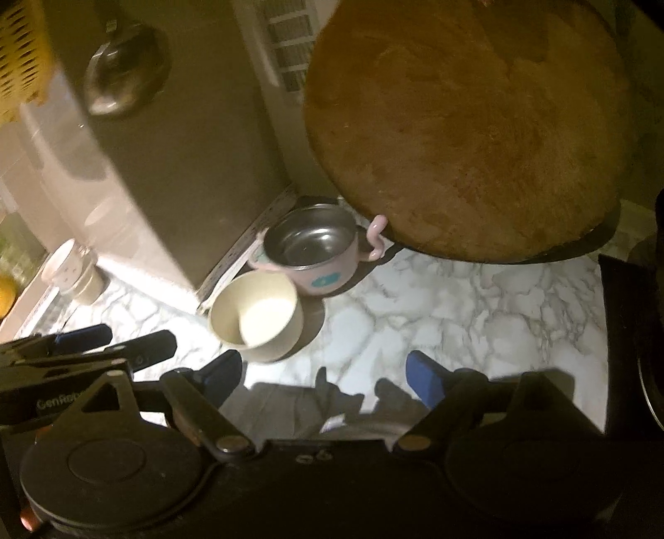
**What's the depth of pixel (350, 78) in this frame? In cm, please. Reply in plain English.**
As far as I can tell, pixel (350, 78) is 24.4 cm from the camera.

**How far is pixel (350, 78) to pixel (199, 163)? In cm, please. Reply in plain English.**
A straight line from pixel (350, 78) to pixel (199, 163) would be 19.1 cm long.

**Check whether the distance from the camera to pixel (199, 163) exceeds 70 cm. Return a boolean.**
False

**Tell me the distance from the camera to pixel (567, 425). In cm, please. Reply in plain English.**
From the lens, pixel (567, 425) is about 5.1 cm away.

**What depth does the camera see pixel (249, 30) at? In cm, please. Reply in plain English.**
The z-distance from the camera to pixel (249, 30) is 28.9 cm.

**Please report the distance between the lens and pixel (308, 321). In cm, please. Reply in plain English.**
The z-distance from the camera to pixel (308, 321) is 38.6 cm.

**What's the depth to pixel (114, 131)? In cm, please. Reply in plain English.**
Relative to the camera, pixel (114, 131) sits at a depth of 21.2 cm.

